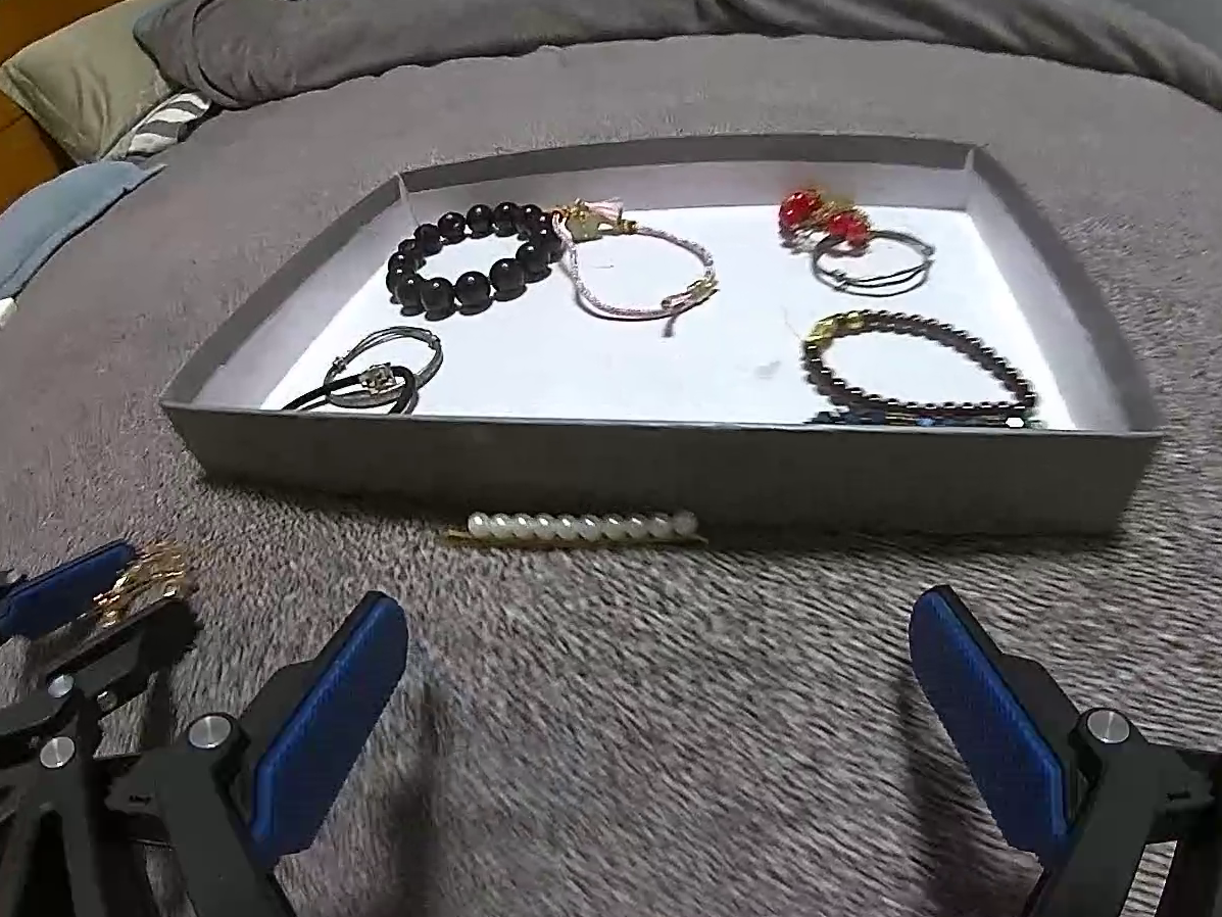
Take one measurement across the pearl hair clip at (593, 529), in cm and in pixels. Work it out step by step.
True span ≈ 5.8 cm
Endpoints: (462, 531), (697, 529)
Span in the image = √((697 - 462)² + (531 - 529)²) = 235 px
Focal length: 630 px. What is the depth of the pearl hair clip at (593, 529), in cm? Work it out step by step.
Depth = focal length × true span / span in the image = 630 × 5.8 / 235 = 15.5 cm
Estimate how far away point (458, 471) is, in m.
0.149
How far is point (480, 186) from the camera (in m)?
0.296
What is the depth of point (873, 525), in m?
0.140
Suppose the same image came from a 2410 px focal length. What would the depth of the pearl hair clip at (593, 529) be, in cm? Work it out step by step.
Depth = focal length × true span / span in the image = 2410 × 5.8 / 235 = 59.5 cm
